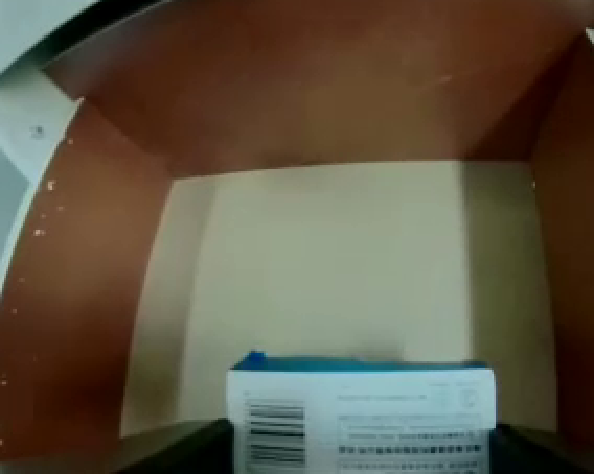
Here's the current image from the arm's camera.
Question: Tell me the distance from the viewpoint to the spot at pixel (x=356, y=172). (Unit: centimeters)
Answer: About 20.7 centimeters.

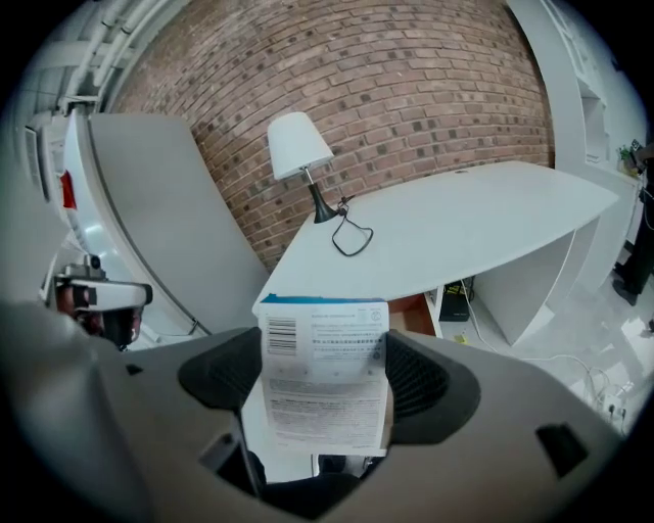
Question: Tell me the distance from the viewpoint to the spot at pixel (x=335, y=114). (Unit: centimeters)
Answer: About 52.8 centimeters.

